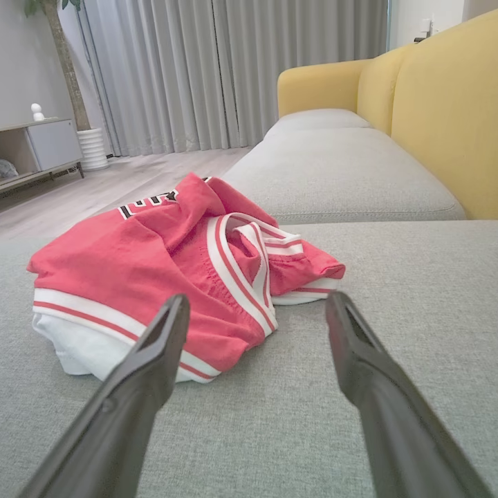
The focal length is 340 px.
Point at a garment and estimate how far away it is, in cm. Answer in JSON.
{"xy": [169, 270], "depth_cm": 22.4}
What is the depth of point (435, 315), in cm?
26.0
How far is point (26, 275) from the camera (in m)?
0.392
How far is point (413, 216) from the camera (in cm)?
60.2
